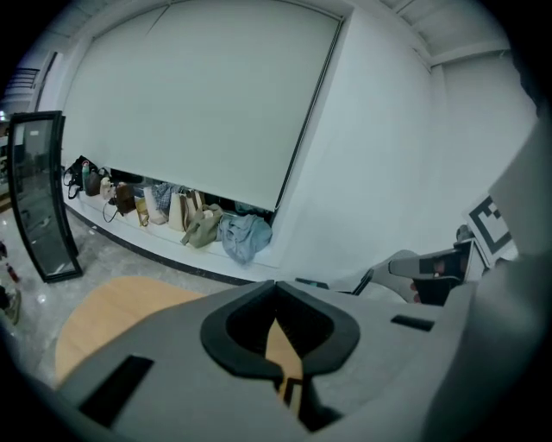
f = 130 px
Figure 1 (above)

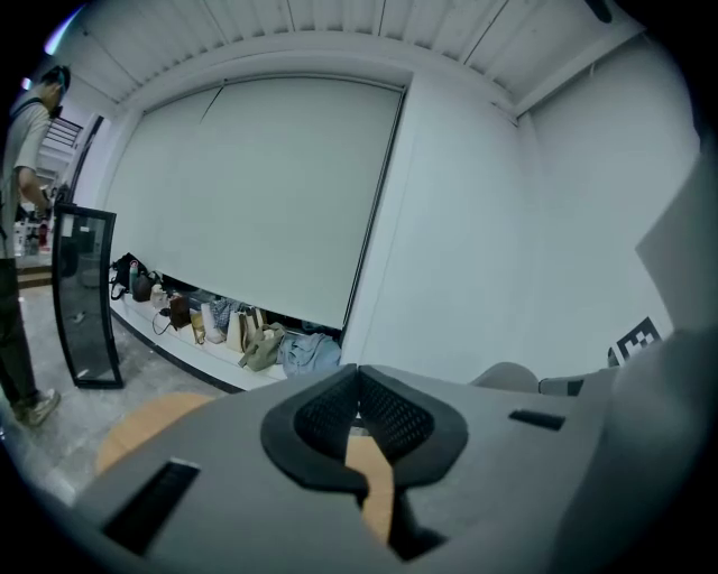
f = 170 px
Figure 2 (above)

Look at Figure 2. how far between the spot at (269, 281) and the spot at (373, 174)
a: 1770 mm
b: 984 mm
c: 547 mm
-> b
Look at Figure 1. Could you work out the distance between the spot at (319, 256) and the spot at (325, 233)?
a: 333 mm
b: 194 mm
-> b
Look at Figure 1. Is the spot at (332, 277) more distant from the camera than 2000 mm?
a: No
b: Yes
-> a
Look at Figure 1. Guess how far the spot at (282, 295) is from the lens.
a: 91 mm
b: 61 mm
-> a
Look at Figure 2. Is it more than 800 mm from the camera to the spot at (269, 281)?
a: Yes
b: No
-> a
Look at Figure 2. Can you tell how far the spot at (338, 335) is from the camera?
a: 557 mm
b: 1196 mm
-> b
